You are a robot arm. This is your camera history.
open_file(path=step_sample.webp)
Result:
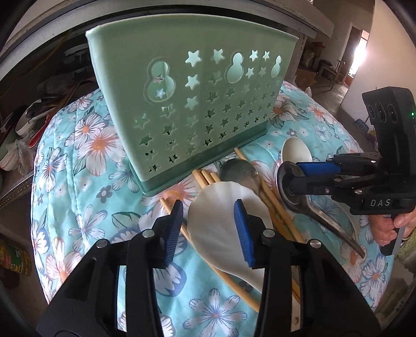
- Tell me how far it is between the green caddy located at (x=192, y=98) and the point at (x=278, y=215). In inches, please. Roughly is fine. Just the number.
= 5
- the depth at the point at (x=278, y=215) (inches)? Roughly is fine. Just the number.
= 6
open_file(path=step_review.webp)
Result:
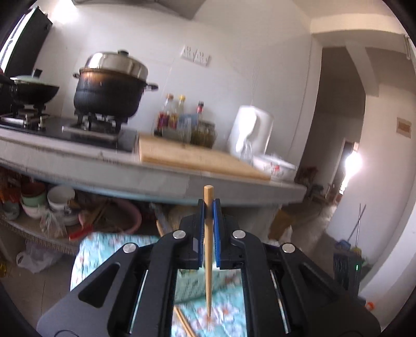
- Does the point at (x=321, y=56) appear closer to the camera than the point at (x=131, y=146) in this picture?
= Nope.
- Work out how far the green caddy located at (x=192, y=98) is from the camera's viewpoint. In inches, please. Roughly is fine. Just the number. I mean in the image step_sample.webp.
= 4
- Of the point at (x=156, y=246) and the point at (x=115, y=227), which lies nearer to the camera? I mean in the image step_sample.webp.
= point at (x=156, y=246)
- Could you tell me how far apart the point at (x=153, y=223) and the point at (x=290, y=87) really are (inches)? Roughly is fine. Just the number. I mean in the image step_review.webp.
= 58
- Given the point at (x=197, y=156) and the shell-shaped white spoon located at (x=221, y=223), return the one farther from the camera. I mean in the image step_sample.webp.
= point at (x=197, y=156)
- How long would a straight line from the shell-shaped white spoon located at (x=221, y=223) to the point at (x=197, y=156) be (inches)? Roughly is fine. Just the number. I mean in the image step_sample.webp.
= 3
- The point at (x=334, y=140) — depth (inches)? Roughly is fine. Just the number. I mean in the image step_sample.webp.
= 8
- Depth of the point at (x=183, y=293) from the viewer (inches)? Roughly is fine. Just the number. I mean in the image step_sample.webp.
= 4
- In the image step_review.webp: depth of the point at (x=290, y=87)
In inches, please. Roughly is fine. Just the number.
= 46
